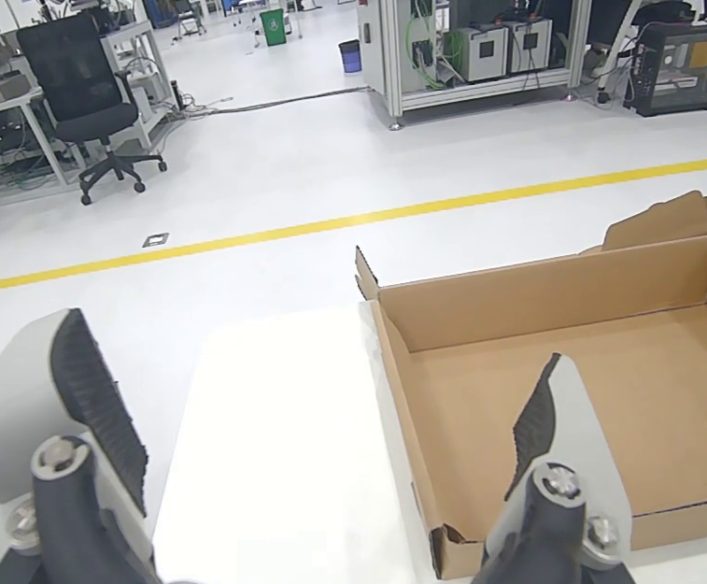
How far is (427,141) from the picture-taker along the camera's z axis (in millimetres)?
2783

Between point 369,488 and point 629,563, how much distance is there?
166 mm

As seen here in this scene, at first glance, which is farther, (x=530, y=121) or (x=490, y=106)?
(x=490, y=106)

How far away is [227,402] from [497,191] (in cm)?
203.9

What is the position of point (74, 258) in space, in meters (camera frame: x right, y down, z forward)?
(-1.447, -0.182, 2.198)

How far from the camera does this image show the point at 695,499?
285mm

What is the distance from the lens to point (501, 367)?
400mm

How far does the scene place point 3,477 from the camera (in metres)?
0.077

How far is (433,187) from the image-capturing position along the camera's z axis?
7.576 ft

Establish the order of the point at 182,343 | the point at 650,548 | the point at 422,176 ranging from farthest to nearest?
the point at 422,176, the point at 182,343, the point at 650,548

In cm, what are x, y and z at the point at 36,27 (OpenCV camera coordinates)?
(-190.3, -160.9, 257.1)

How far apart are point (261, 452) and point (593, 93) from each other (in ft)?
11.353

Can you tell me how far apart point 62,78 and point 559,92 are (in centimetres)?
322.5

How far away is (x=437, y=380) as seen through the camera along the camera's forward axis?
394 mm

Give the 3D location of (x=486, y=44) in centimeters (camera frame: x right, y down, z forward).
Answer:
(81.8, -153.2, 294.5)

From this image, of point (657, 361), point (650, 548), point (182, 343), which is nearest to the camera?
point (650, 548)

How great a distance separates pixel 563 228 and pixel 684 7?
204.4cm

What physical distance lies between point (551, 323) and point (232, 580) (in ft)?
1.141

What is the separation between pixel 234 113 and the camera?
12.718 ft

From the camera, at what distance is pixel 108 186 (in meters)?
2.959

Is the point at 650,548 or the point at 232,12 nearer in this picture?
the point at 650,548

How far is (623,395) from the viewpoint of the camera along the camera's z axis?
0.360 meters

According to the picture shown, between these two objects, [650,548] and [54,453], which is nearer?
[54,453]
